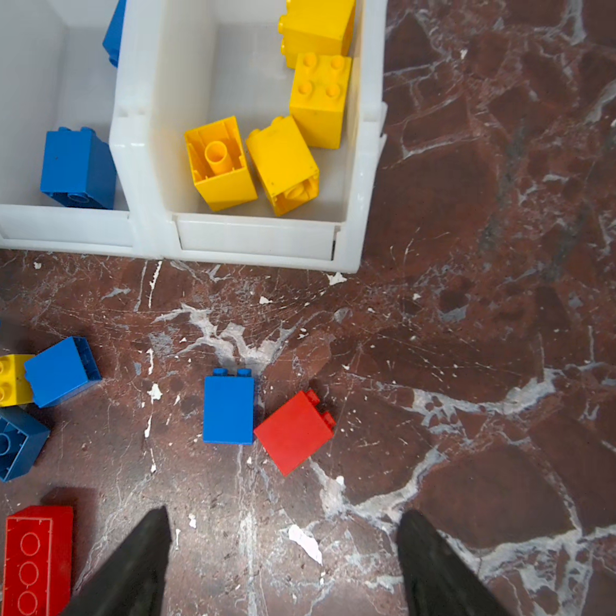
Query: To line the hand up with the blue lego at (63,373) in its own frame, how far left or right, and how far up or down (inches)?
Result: Left: 5.8 inches; down: 1.9 inches.
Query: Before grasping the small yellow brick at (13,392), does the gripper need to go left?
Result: Yes.
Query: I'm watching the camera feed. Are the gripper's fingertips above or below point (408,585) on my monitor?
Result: Above.
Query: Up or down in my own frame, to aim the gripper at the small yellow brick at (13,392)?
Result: Down.
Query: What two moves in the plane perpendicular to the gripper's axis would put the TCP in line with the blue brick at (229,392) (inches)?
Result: Left: 1.3 inches; down: 2.0 inches.
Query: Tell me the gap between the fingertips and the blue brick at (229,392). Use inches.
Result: 5.2 inches.
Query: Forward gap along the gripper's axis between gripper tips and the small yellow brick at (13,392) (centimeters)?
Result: 12.8 centimeters.
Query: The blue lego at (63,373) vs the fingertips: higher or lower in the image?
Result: Higher.
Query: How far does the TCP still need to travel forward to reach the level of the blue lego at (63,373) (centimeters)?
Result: 13.5 centimeters.
